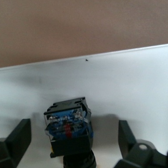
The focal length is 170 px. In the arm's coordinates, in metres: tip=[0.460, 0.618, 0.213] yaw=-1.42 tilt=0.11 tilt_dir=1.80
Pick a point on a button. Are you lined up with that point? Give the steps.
Button: pixel (68, 126)
Going straight down, the gripper lands at: (75, 124)
Gap right in the picture: about -0.003 m
Gap up in the picture: about 0.008 m
Picture right, in the arm's axes = (cos(yaw), sin(yaw)) = (cos(-1.42), sin(-1.42)) = (0.150, -0.989)
Picture up, in the arm's axes = (-sin(yaw), cos(yaw)) = (0.989, 0.150)
Move = gap right * picture right + gap up * picture up = -0.003 * (0.150, -0.989) + 0.008 * (0.989, 0.150) = (0.007, 0.004) m
Target = tip + move = (0.460, 0.618) + (0.007, 0.004) = (0.467, 0.622) m
Distance to move = sqrt(0.007^2 + 0.004^2) = 0.008 m
Lined up (within 0.02 m)? 0.008 < 0.02, so yes
